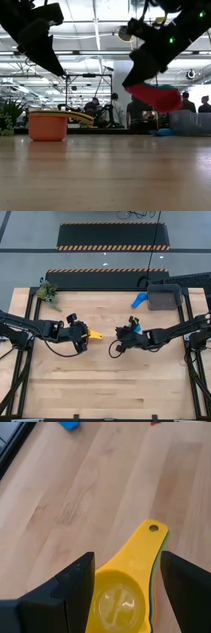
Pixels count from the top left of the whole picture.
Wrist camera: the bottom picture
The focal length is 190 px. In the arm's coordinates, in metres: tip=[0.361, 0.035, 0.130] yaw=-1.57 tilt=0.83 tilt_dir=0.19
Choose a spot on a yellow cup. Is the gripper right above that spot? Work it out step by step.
Yellow cup: pixel (119, 601)
Spot straight below the gripper: (139, 585)
Offset right in the picture ≈ -0.022 m
Offset up in the picture ≈ -0.012 m
Picture right, in the arm's axes = (cos(yaw), sin(yaw)) = (cos(-1.57), sin(-1.57)) = (0.001, -1.000)
Picture up, in the arm's axes = (-sin(yaw), cos(yaw)) = (1.000, 0.001)
Move = offset right × picture right + offset up × picture up = -0.022 × (0.001, -1.000) + (-0.012) × (1.000, 0.001) = (-0.012, 0.022) m
Goal = tip + move = (0.361, 0.035) + (-0.012, 0.022) = (0.349, 0.057) m
Length of the move = √((-0.012)² + 0.022²) = 0.025 m
Lined up (within 0.02 m)? 0.025 ≥ 0.02, so no
